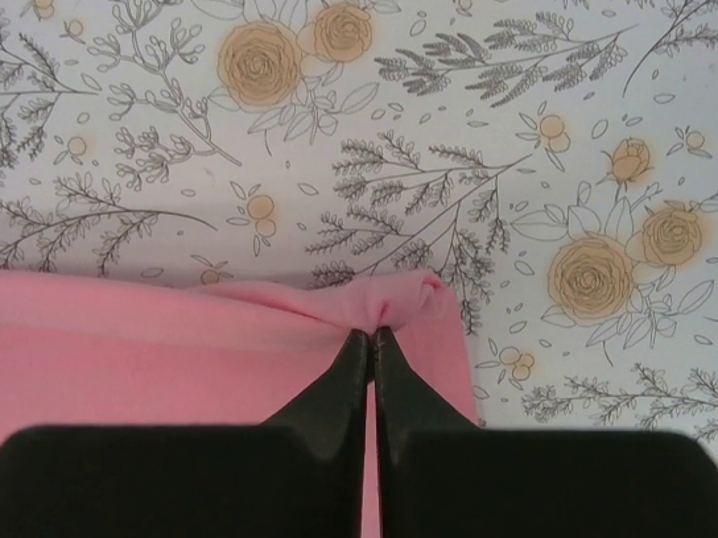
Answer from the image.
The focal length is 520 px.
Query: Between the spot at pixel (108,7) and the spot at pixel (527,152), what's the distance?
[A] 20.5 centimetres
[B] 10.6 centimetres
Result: [A]
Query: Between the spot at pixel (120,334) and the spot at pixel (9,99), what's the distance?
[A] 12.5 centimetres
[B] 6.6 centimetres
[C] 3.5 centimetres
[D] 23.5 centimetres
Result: [A]
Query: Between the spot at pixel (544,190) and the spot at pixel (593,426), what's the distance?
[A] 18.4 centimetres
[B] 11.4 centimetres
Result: [B]
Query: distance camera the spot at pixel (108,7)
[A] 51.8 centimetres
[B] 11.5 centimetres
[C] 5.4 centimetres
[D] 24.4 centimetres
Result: [D]
